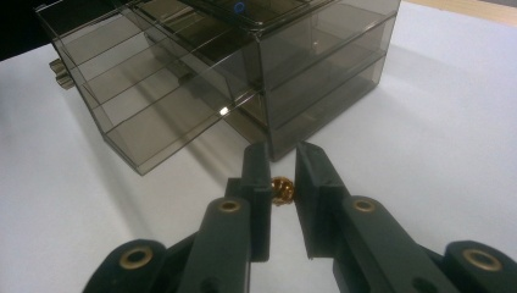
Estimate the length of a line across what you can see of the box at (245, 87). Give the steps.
Physical size ≈ 24.6 cm
Edge pixels: (62, 87), (373, 87)
Size in the image = 373 - 62 = 311 px
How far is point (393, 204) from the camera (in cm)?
17.7
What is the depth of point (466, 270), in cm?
4.8
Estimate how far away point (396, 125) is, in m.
0.22
